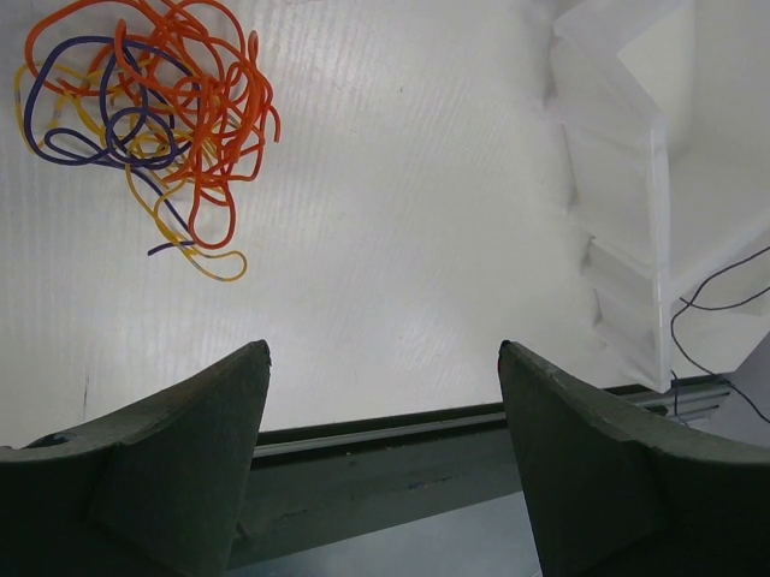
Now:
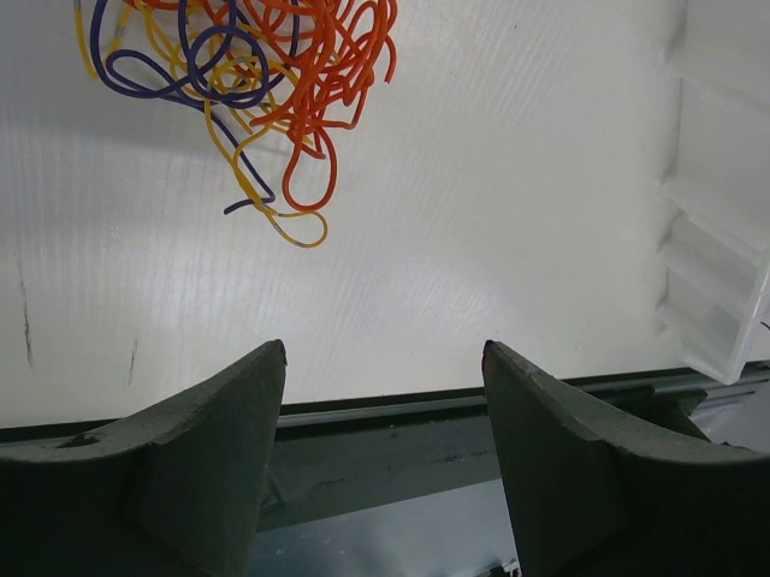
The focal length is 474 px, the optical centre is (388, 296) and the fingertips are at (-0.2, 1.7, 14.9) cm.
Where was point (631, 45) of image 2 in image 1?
[509, 98]
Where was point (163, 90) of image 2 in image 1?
[93, 157]
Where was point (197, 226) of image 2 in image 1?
[137, 271]
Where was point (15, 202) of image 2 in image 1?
out of view
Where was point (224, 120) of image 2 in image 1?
[149, 180]
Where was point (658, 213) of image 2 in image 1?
[572, 238]
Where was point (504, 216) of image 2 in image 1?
[424, 249]
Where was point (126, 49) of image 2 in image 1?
[62, 128]
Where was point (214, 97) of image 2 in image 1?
[134, 161]
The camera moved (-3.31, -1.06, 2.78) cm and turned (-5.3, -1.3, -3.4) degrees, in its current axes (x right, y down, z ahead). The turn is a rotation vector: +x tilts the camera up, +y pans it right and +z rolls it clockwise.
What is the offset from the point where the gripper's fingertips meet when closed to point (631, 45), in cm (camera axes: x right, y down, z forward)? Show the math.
In image 1: (509, 98)
Lens distortion: small
Corrected for the turn = (509, 98) rotated by (5.3, 1.3, 3.4) degrees = (540, 51)
Parallax in x = 540 - 631 = -91 px
Pixels from centre = 540 - 388 = 152 px
Depth = (focal length * move right - pixels from centre * move ahead) / parallax = (474 * (-3.31) - 152 * 2.78) / (-91) = (-1568.94 - 422.56) / (-91) = -1991.5 / (-91) = 21.9 cm
Right of the camera ~ 11.4 cm
Down from the camera ~ -11.8 cm
Offset = (right, down, depth) - fingertips = (11.4, -11.8, 21.9) - (-0.2, 1.7, 14.9) = (11.6, -13.5, 7.0) cm
Is that point where the fingertips would close? no
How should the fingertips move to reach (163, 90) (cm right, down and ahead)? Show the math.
In image 1: (93, 157)
Lens distortion: small
Corrected for the turn = (93, 157) rotated by (5.3, 1.3, 3.4) degrees = (108, 93)
Parallax in x = 108 - 163 = -55 px
Pixels from centre = 108 - 388 = -280 px
Depth = (focal length * move right - pixels from centre * move ahead) / parallax = (474 * (-3.31) - (-280) * 2.78) / (-55) = (-1568.94 - (-778.4)) / (-55) = -790.54 / (-55) = 14.4 cm
Right of the camera = (x - centre x) * depth / focal length = (163 - 388) * 14.4 / 474 = -6.8 cm
Down from the camera = (y - centre y) * depth / focal length = (90 - 296) * 14.4 / 474 = -6.3 cm
Offset = (right, down, depth) - fingertips = (-6.8, -6.3, 14.4) - (-0.2, 1.7, 14.9) = (-6.6, -8.0, -0.5) cm
Is that point where the fingertips would close? no
